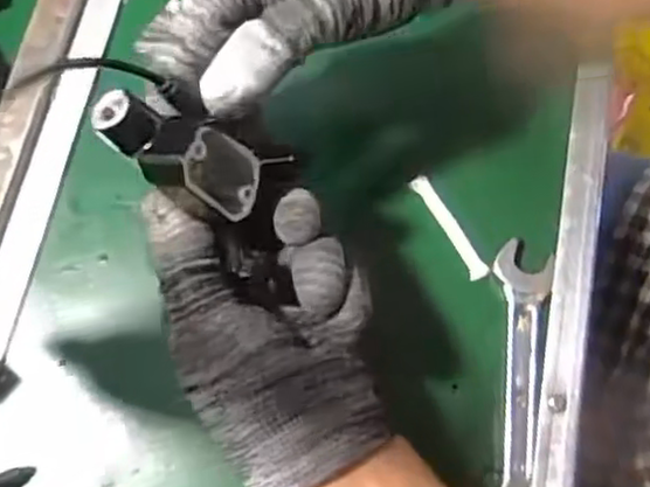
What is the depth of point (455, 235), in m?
0.389
